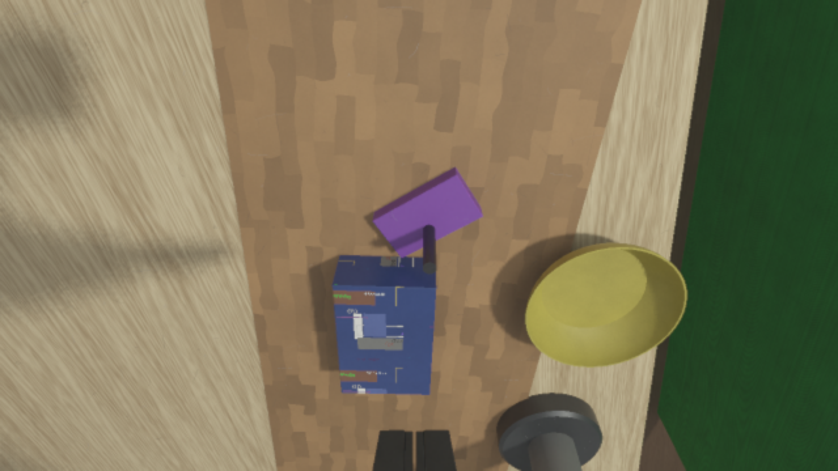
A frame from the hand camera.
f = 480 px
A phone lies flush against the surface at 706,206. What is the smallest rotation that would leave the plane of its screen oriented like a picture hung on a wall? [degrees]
0 degrees

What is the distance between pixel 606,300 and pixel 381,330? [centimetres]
16 centimetres

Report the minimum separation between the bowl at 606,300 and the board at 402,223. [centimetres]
5 centimetres

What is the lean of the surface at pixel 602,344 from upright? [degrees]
35 degrees

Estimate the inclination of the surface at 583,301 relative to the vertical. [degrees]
90 degrees

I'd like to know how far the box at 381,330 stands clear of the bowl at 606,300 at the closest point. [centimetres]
6 centimetres

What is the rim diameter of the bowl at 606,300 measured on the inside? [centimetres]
10 centimetres

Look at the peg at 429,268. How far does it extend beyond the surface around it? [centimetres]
4 centimetres

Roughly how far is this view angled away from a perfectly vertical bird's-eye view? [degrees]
32 degrees

